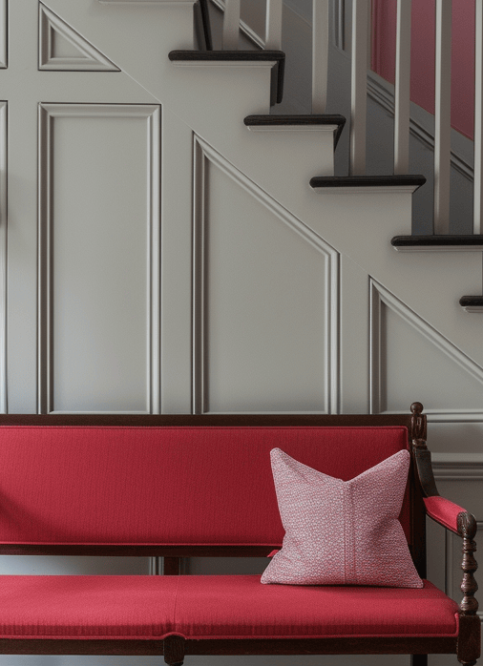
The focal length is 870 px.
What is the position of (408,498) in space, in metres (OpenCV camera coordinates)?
(0.51, 0.51, 2.68)

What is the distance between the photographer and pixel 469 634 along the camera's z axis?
2202mm

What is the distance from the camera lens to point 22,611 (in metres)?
2.25

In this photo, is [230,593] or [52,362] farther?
[52,362]

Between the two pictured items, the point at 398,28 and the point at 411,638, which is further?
the point at 398,28

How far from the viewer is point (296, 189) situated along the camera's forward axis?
2.77 meters

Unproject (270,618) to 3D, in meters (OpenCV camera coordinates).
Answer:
(0.07, 0.72, 2.22)

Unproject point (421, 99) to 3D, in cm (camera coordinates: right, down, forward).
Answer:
(76, -99, 362)

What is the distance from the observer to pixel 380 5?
371 centimetres

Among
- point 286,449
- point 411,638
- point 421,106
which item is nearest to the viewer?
point 411,638

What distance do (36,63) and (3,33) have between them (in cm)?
14

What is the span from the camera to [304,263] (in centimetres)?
280

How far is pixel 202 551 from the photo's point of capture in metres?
2.65

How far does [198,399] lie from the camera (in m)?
2.82

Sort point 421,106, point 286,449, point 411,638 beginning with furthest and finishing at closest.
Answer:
point 421,106 > point 286,449 > point 411,638

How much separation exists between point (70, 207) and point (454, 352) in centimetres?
133

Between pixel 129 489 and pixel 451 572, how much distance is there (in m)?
1.07

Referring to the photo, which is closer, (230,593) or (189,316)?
(230,593)

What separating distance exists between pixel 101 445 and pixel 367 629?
97cm

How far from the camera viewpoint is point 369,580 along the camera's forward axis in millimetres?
2397

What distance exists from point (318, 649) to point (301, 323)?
1.01m

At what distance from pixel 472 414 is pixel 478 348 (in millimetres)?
213

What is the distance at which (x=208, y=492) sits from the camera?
2.67 meters
